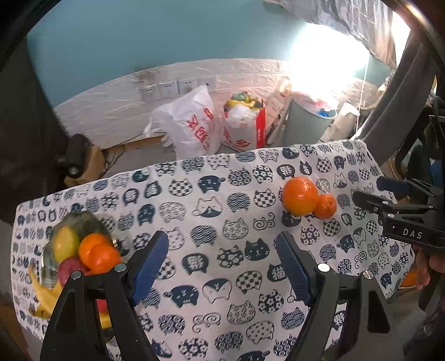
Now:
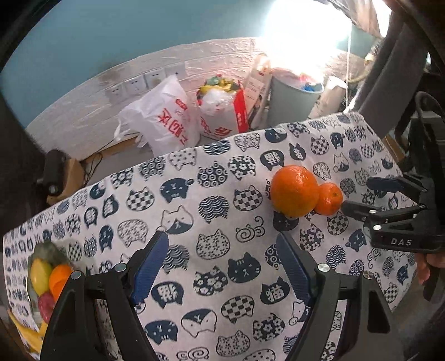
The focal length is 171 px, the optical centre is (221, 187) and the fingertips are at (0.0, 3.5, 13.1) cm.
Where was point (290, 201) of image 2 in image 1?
[296, 204]
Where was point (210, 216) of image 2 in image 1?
[235, 207]
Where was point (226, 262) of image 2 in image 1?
[244, 243]
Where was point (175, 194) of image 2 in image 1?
[210, 187]
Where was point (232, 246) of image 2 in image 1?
[250, 232]
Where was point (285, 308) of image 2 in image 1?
[285, 287]
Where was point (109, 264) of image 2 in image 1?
[147, 235]
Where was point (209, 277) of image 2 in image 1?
[230, 253]
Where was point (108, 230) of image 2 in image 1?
[150, 208]
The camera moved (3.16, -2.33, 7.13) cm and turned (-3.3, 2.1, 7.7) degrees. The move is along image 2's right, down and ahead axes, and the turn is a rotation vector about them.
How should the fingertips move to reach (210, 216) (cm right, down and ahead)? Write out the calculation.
In image 1: (235, 207)
Lens distortion: small
Corrected for the turn = (235, 207) rotated by (3.3, -2.1, -7.7) degrees = (231, 195)
Disparity in x = 231 - 210 = 21 px
Pixels from centre = 231 - 221 = 10 px
Depth = (focal length * move right - pixels from centre * move ahead) / disparity = (171 * 3.16 - 10 * 7.13) / 21 = (540.36 - 71.3) / 21 = 469.06 / 21 = 22.3 cm
Right of the camera = (x - centre x) * depth / focal length = (210 - 221) * 22.3 / 171 = -1.4 cm
Down from the camera = (y - centre y) * depth / focal length = (216 - 187) * 22.3 / 171 = 3.8 cm
From the fingertips = (right, down, depth) - fingertips = (-1.4, 3.8, 22.3) - (0.0, 3.5, 13.1) = (-1.4, 0.3, 9.2) cm
Between the fingers? no
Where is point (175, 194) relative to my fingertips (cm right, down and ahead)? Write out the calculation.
In image 1: (210, 187)
Lens distortion: small
Corrected for the turn = (210, 187) rotated by (3.3, -2.1, -7.7) degrees = (203, 179)
Disparity in x = 203 - 175 = 28 px
Pixels from centre = 203 - 221 = -18 px
Depth = (focal length * move right - pixels from centre * move ahead) / disparity = (171 * 3.16 - (-18) * 7.13) / 28 = (540.36 - (-128.34)) / 28 = 668.7 / 28 = 23.9 cm
Right of the camera = (x - centre x) * depth / focal length = (175 - 221) * 23.9 / 171 = -6.4 cm
Down from the camera = (y - centre y) * depth / focal length = (194 - 187) * 23.9 / 171 = 1.0 cm
From the fingertips = (right, down, depth) - fingertips = (-6.4, 1.0, 23.9) - (0.0, 3.5, 13.1) = (-6.4, -2.5, 10.8) cm
Between the fingers? no
